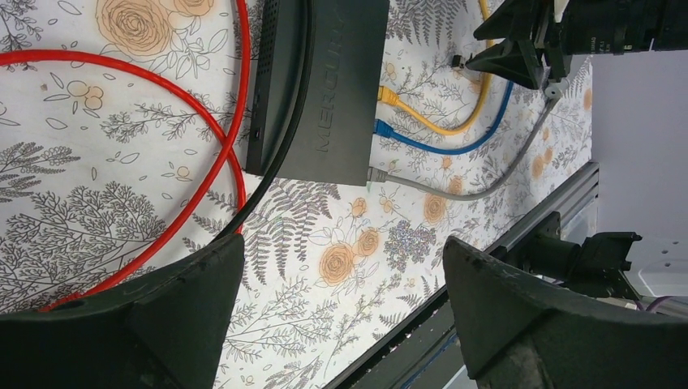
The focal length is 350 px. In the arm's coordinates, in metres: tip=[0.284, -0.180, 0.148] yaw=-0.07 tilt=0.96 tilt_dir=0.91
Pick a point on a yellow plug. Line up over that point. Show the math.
Yellow plug: pixel (388, 96)
Spot straight below the gripper: (243, 210)
Offset right in the picture ≈ 0.143 m
Offset up in the picture ≈ 0.089 m
Picture right, in the arm's axes = (cos(yaw), sin(yaw)) = (cos(-0.07), sin(-0.07)) = (0.998, -0.070)
Picture up, in the arm's axes = (-sin(yaw), cos(yaw)) = (0.070, 0.998)
Move = offset right * picture right + offset up * picture up = 0.143 * (0.998, -0.070) + 0.089 * (0.070, 0.998) = (0.149, 0.079) m
New position = tip + move = (0.284, -0.180) + (0.149, 0.079) = (0.433, -0.101) m
Length of the move = sqrt(0.149^2 + 0.079^2) = 0.169 m
Lined up before the move (within 0.02 m)? 0.169 >= 0.02, so no
